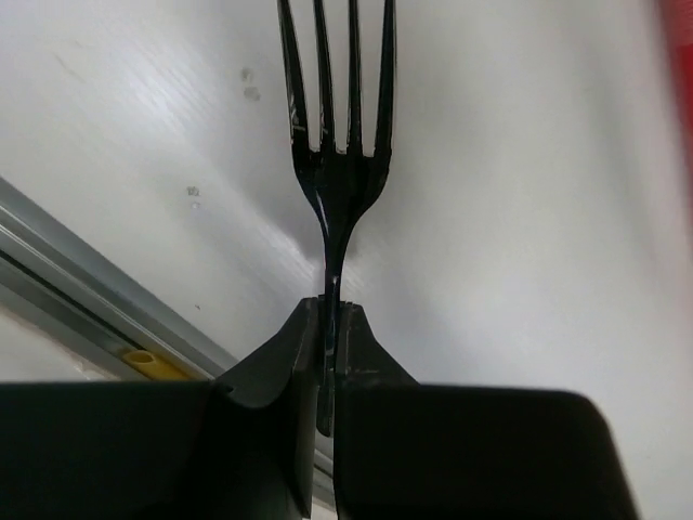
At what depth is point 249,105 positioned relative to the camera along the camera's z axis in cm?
12.8

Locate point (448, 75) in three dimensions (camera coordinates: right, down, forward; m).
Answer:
(0.030, -0.056, 0.126)

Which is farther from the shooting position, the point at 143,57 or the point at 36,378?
the point at 36,378

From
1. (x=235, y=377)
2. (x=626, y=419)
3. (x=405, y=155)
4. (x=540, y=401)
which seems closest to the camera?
(x=540, y=401)

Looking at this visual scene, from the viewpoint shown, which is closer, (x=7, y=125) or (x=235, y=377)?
(x=235, y=377)

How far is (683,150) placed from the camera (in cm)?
14.0

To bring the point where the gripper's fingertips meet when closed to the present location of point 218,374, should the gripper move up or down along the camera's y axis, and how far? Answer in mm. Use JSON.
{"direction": "down", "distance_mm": 35}

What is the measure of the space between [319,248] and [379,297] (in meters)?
0.034

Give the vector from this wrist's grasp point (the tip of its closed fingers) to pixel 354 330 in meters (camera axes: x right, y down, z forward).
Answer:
(0.008, 0.001, -0.036)

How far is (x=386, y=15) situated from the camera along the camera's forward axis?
11.4cm

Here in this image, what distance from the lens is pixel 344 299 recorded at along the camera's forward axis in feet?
0.573

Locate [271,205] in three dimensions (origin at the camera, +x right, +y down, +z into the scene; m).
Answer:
(-0.026, -0.020, 0.149)

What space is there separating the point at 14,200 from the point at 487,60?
160mm

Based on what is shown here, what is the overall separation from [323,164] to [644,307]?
15.8 cm

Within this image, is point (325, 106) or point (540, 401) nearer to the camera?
point (540, 401)

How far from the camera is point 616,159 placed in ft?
0.474

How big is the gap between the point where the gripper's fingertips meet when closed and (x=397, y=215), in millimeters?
42

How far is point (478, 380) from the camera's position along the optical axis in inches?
8.26

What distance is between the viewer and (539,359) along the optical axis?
0.203 meters

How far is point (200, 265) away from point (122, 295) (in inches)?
1.44

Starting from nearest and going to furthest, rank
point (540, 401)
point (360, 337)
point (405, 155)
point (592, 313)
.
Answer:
point (540, 401) → point (360, 337) → point (405, 155) → point (592, 313)

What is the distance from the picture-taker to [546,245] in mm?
164

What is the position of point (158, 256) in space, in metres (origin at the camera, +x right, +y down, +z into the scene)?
(-0.070, -0.003, 0.158)

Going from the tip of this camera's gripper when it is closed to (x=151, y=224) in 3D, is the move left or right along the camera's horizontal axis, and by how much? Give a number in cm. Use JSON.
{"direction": "left", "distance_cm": 6.3}

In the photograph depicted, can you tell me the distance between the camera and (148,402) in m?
0.033

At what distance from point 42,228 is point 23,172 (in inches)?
0.83
